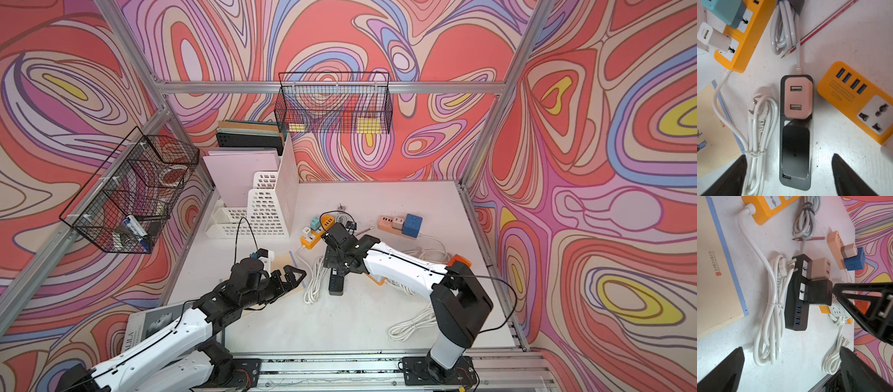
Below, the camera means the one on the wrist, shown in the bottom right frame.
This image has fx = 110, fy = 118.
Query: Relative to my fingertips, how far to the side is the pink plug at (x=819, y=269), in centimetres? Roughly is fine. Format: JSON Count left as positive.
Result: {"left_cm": -6}
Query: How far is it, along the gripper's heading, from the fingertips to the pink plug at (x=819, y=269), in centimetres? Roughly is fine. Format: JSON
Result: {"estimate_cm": 17}
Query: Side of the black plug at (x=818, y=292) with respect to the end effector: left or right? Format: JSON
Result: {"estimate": "right"}
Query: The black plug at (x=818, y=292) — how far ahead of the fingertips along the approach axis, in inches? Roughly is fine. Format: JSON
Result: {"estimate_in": 5}
